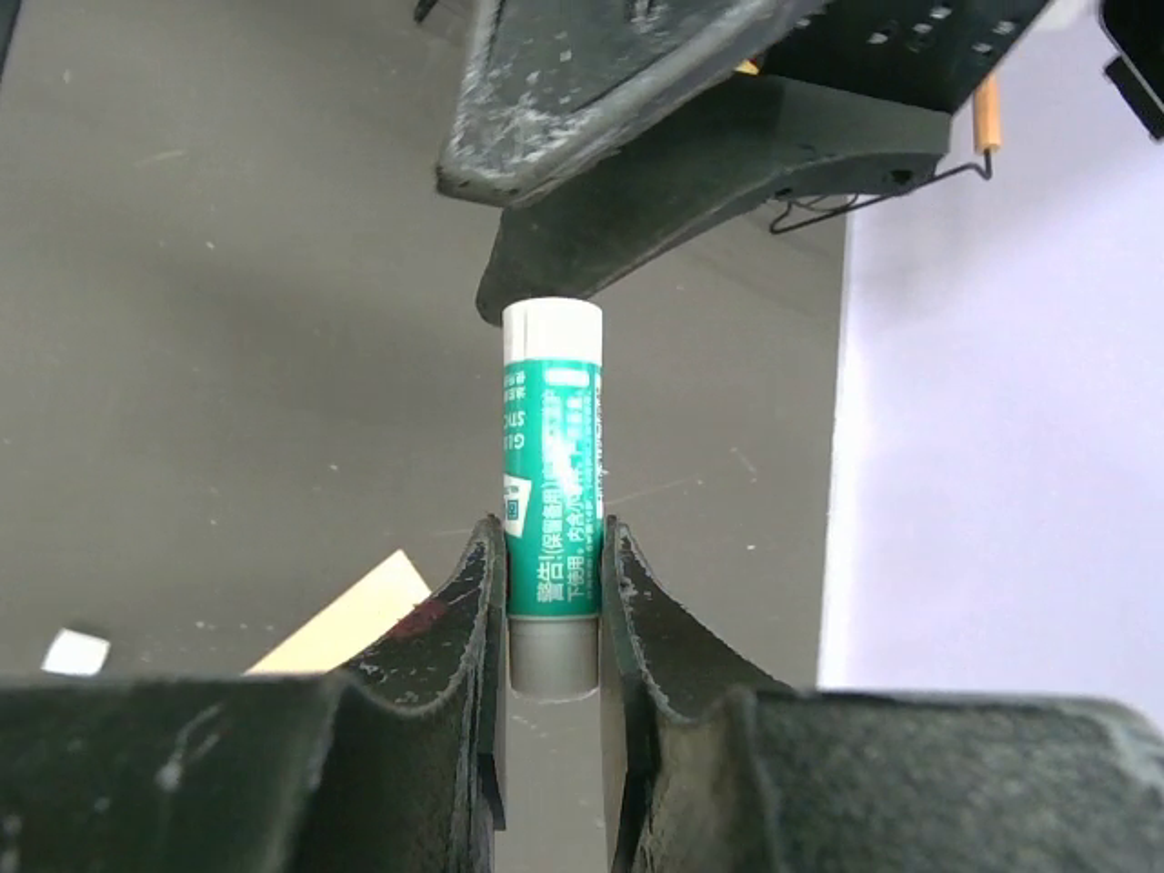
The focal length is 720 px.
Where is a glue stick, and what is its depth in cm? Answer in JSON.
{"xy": [551, 331], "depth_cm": 13.1}
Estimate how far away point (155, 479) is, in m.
0.373
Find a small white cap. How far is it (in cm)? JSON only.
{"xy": [551, 650], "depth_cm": 13.0}
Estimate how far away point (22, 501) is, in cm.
33.9
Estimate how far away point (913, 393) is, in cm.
73.0
